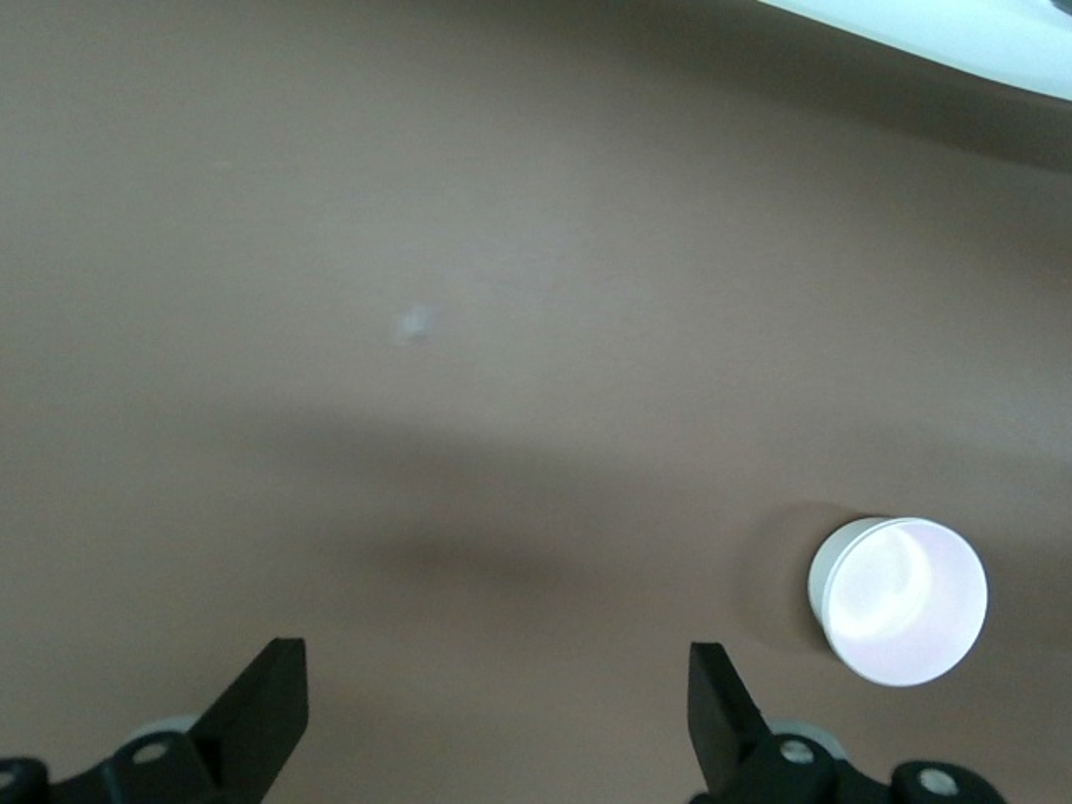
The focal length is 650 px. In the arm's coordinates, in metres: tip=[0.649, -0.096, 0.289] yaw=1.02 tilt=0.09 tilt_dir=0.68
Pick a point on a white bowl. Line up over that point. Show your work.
White bowl: at (823, 578)
Spot straight below the gripper: (490, 447)
Offset right in the image ≈ 0.239 m
Offset up in the image ≈ -0.103 m
Image right, in the arm's axes = (cos(yaw), sin(yaw)) = (cos(1.02), sin(1.02)) = (0.523, 0.852)
Image up, in the arm's axes = (-sin(yaw), cos(yaw)) = (-0.852, 0.523)
Move = offset right × image right + offset up × image up = 0.239 × (0.523, 0.852) + (-0.103) × (-0.852, 0.523) = (0.213, 0.150) m
Target = tip + move = (0.649, -0.096) + (0.213, 0.150) = (0.862, 0.054) m
Distance to move = √(0.213² + 0.150²) = 0.261 m
Lined up before the move (within 0.02 m)? 0.261 ≥ 0.02, so no
